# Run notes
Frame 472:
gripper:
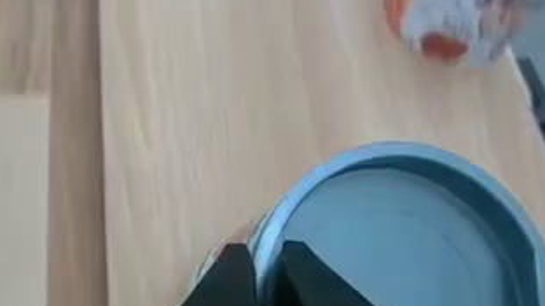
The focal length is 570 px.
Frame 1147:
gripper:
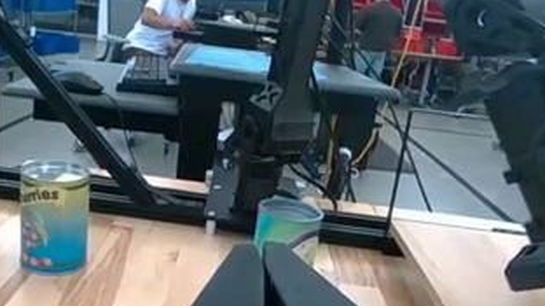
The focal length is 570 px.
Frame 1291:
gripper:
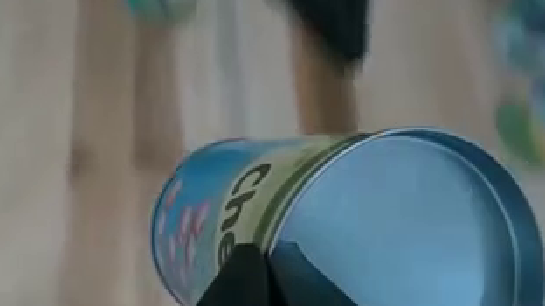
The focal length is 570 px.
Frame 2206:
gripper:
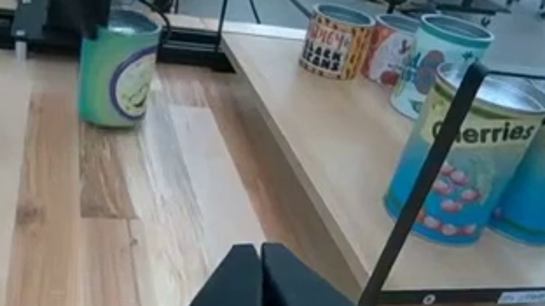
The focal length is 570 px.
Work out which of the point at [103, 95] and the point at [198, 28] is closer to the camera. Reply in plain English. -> It's the point at [103, 95].
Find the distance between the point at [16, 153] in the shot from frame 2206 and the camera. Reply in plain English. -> Estimated at 42.8 cm.
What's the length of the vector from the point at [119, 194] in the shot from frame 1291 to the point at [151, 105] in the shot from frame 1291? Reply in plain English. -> About 7.5 cm apart.
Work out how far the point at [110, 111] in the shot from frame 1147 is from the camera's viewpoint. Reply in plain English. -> I'd say 115.7 cm.
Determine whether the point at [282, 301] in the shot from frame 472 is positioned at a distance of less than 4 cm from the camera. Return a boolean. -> False
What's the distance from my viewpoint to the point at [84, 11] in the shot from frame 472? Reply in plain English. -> It's roughly 27.3 cm from the lens.
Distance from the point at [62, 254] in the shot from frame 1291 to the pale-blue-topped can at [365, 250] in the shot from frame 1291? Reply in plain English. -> About 26.9 cm, straight-line.
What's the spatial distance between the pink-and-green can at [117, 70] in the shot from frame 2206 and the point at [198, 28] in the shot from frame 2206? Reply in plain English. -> Best guess: 25.9 cm.
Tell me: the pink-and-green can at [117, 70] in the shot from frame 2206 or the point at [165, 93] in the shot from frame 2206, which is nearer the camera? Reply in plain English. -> The pink-and-green can at [117, 70] in the shot from frame 2206 is closest.
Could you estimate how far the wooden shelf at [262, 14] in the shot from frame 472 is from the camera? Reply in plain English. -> 23.8 cm or so.
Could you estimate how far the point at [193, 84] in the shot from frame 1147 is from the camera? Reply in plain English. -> Maybe 114.3 cm.
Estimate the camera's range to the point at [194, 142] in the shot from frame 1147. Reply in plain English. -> The camera is 116.2 cm from the point at [194, 142] in the shot from frame 1147.
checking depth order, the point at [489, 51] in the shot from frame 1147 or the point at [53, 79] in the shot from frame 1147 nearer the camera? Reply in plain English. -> That's the point at [489, 51] in the shot from frame 1147.
